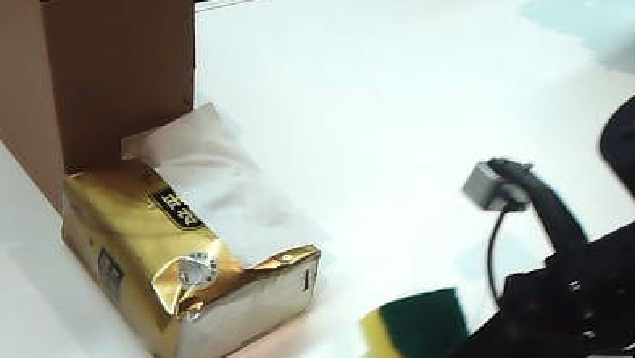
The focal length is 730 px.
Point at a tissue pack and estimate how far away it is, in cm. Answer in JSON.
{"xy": [171, 274], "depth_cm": 40.9}
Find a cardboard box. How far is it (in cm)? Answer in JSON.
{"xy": [60, 12], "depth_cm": 39.4}
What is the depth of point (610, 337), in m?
0.403
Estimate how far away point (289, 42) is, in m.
0.748
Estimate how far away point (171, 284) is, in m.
0.406
